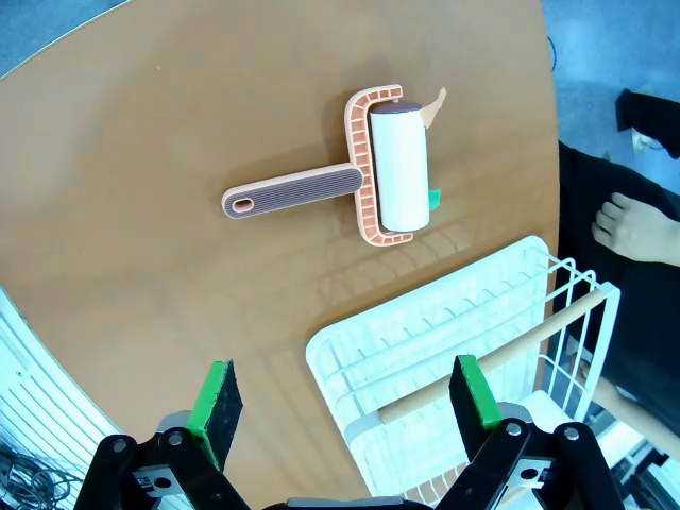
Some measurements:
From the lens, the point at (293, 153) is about 0.304 m away.
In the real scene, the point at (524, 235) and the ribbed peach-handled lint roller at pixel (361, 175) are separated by 0.241 m, point to point.
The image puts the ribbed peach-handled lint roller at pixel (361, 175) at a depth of 0.303 m.
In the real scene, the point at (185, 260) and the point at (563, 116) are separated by 1.614 m, point to point.
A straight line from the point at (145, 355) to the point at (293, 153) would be 0.242 m long.
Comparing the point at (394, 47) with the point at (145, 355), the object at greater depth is the point at (145, 355).
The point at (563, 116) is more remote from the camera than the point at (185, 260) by 1.037 m.
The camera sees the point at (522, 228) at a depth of 0.420 m.
